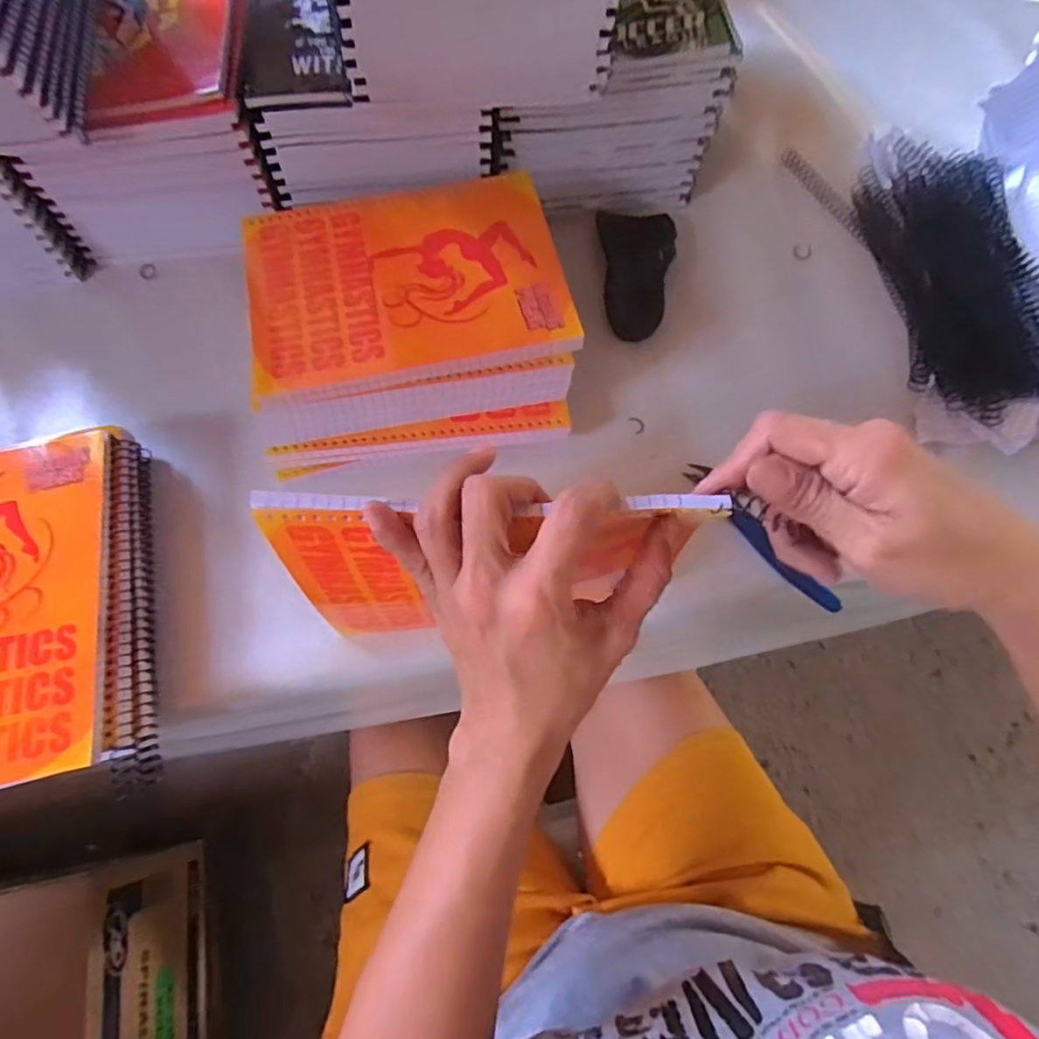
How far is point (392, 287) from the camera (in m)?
0.399
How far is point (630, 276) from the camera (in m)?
0.467
